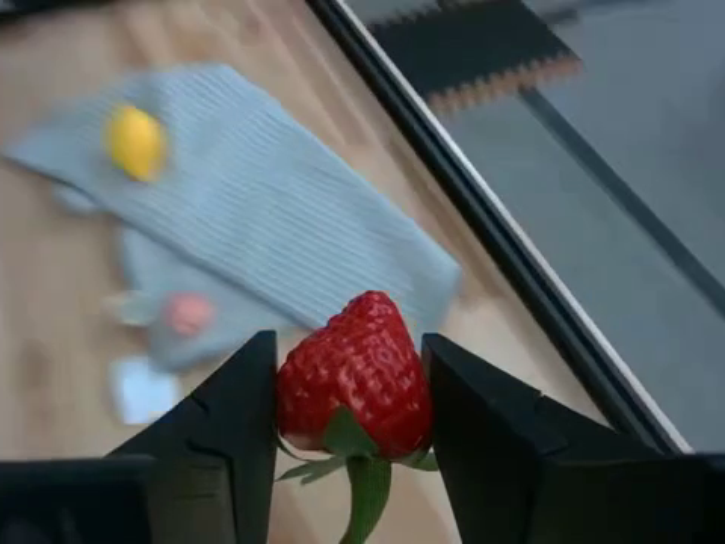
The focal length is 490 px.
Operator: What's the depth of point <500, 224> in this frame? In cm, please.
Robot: Depth: 41.0 centimeters.
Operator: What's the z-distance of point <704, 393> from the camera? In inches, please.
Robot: 59.4 inches.
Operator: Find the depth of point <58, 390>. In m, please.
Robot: Depth: 0.308 meters.
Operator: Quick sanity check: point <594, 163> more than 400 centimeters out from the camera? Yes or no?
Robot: no
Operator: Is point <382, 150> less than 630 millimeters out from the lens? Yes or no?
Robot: yes
